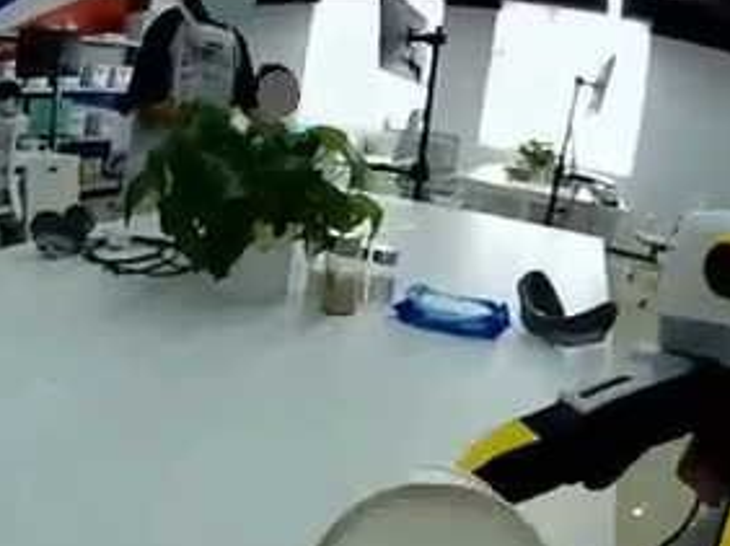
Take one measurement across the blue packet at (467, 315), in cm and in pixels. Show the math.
Real size ≈ 16.4 cm
Endpoints: (400, 302), (507, 323)
Apparent size = sqrt((507 - 400)^2 + (323 - 302)^2) = 109 px
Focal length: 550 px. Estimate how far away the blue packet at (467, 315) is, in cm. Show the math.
Depth = focal length * real size / apparent size = 550 * 16.4 / 109 = 82.8 cm
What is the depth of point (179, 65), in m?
1.461
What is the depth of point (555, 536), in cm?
41.7
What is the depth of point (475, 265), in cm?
122.1
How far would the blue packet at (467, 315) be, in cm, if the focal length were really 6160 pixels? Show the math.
Depth = focal length * real size / apparent size = 6160 * 16.4 / 109 = 926.8 cm
